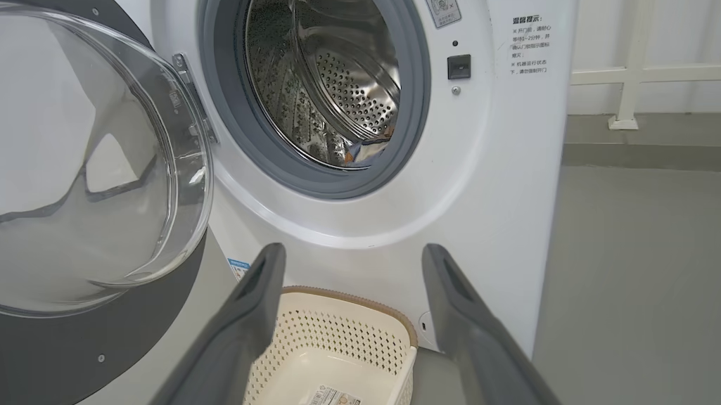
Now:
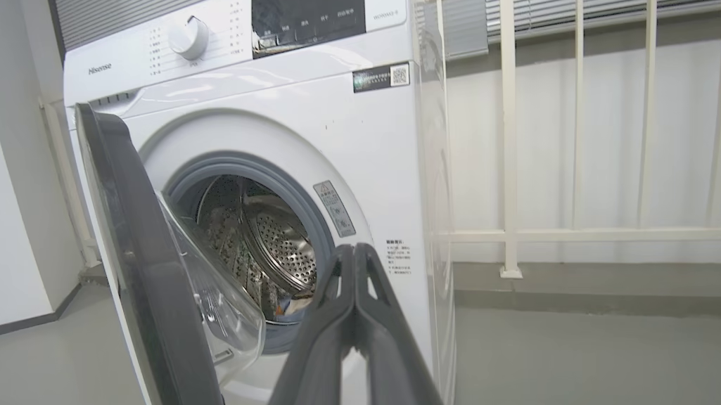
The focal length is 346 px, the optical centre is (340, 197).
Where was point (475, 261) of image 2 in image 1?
[575, 113]
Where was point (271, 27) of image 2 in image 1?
out of view
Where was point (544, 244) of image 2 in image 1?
[672, 88]
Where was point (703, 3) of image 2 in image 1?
out of view
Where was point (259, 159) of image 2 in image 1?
out of view
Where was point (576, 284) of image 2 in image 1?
[708, 136]
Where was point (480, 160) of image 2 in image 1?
out of view
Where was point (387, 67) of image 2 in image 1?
out of view
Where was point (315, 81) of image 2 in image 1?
out of view
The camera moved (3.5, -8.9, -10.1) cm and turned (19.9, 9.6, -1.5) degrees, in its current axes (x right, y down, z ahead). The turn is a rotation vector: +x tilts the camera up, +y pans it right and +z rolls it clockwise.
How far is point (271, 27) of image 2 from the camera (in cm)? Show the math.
Match in image 1: out of view, so can't triangulate
Estimated depth ~ 41.9 cm
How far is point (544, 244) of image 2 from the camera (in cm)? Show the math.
Match in image 1: (672, 88)
Lens distortion: too large to triangulate
Estimated depth ~ 119.5 cm
